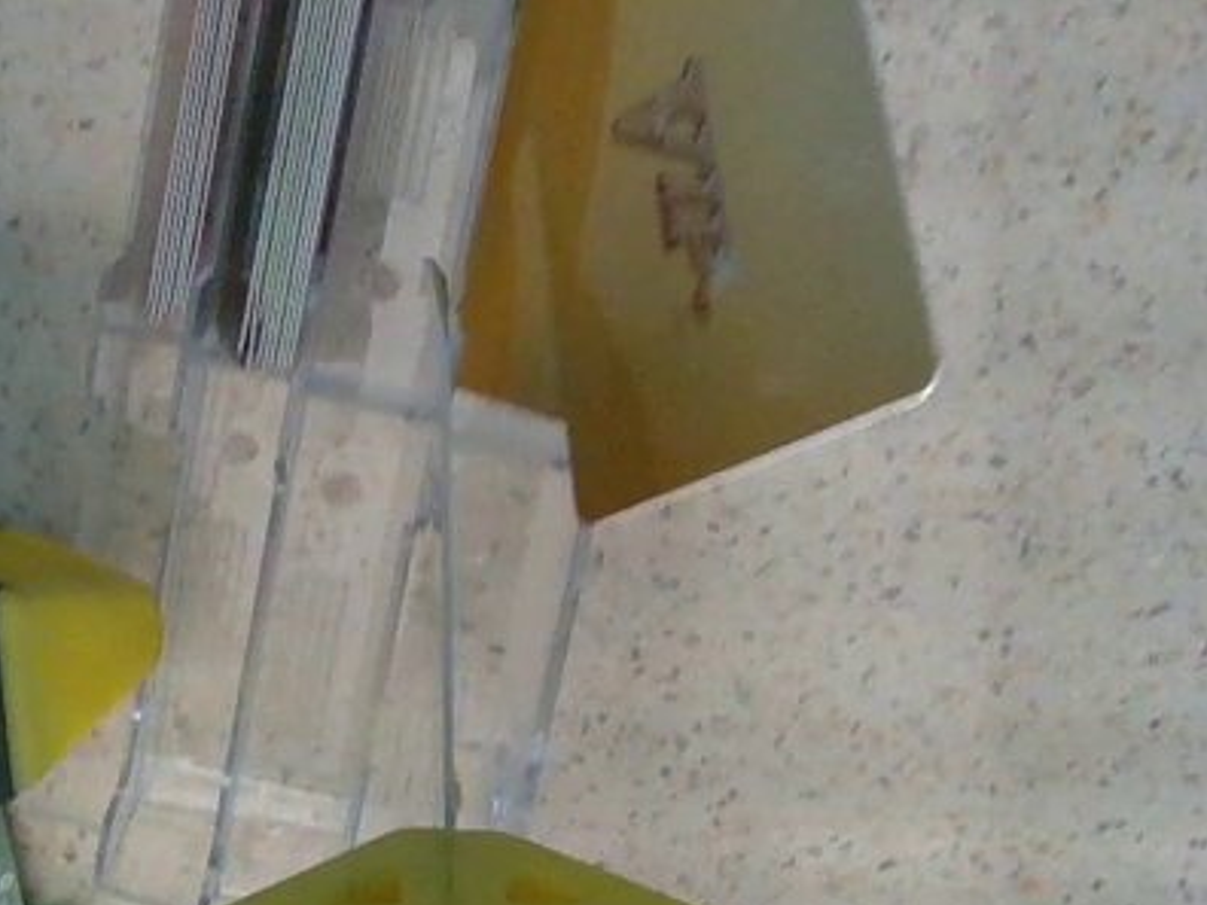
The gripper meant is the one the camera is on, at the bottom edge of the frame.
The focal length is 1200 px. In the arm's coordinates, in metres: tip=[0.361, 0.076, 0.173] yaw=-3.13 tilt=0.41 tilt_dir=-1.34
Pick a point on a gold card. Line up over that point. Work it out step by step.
Gold card: pixel (693, 223)
Going straight down, the gripper lands at: (524, 560)
Offset right in the image ≈ 0.025 m
Offset up in the image ≈ 0.058 m
Image right, in the arm's axes = (cos(yaw), sin(yaw)) = (cos(-3.13), sin(-3.13)) = (-1.000, -0.012)
Image up, in the arm's axes = (-sin(yaw), cos(yaw)) = (0.012, -1.000)
Move = offset right × image right + offset up × image up = 0.025 × (-1.000, -0.012) + 0.058 × (0.012, -1.000) = (-0.024, -0.058) m
Goal = tip + move = (0.361, 0.076) + (-0.024, -0.058) = (0.337, 0.018) m
Length of the move = √((-0.024)² + (-0.058)²) = 0.063 m
Lined up before the move (within 0.02 m)? 0.063 ≥ 0.02, so no
